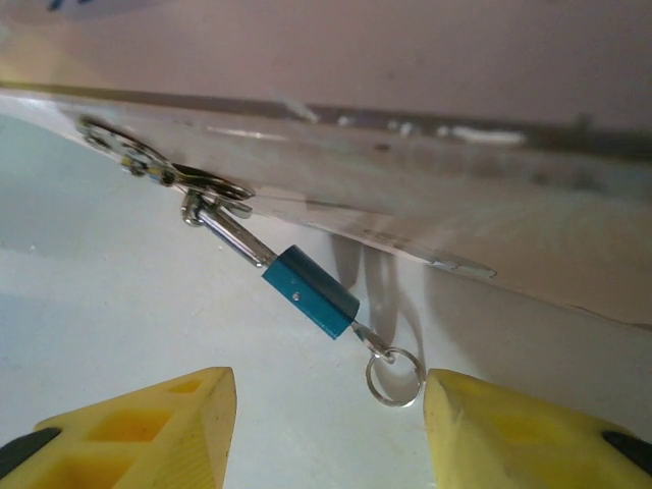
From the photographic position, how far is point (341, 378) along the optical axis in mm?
117

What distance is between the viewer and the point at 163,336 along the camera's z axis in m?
0.164

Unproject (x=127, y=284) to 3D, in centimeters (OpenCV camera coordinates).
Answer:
(-9.2, 1.9, 18.7)

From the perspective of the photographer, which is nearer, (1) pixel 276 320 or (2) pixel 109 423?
(2) pixel 109 423

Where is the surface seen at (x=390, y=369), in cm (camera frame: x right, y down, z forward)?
(1.8, 3.4, 11.0)

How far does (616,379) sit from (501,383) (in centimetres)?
2.3

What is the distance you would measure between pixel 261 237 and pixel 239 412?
0.061 metres

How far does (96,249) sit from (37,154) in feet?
0.462

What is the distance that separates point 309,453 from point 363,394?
0.025 m

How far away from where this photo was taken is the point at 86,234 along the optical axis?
222mm

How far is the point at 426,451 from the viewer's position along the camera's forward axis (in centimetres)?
9.9

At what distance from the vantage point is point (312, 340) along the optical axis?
0.126 metres

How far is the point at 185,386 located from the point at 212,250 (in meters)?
0.089

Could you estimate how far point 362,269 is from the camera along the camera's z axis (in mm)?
122

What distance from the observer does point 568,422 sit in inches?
2.46

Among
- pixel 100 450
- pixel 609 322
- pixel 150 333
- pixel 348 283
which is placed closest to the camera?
pixel 100 450

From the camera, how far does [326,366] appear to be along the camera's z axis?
120 millimetres

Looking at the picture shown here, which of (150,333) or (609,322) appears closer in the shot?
(609,322)

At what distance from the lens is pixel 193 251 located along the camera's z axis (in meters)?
0.168

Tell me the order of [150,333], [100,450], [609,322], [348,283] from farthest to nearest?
[150,333], [348,283], [609,322], [100,450]

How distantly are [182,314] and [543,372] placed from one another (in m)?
0.128

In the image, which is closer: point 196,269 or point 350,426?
point 350,426

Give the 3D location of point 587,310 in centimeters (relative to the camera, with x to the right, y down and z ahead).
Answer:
(5.4, 1.3, 8.1)
